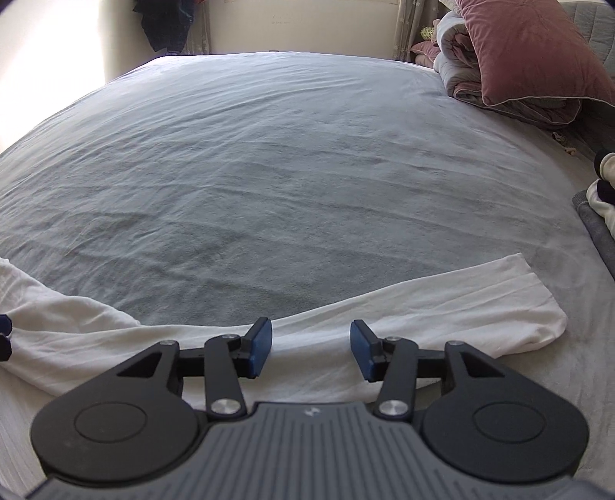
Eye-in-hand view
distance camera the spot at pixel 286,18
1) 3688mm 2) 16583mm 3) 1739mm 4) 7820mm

3)

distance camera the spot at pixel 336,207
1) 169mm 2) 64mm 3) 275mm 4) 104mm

3)

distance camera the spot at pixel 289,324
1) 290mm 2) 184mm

2)

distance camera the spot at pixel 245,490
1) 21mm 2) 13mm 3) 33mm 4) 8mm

3)

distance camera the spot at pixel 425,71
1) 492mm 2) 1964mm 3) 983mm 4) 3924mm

3)

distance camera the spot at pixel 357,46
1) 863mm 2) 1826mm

2)

